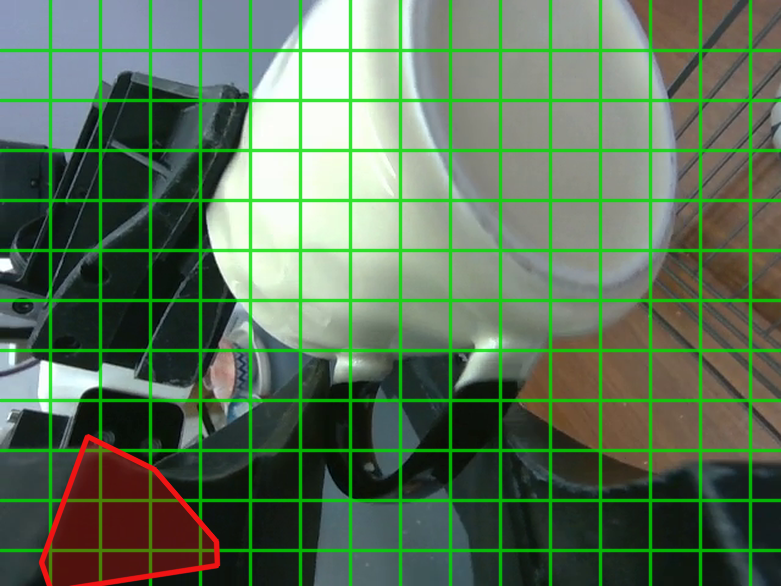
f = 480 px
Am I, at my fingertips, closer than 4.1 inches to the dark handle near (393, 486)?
Yes
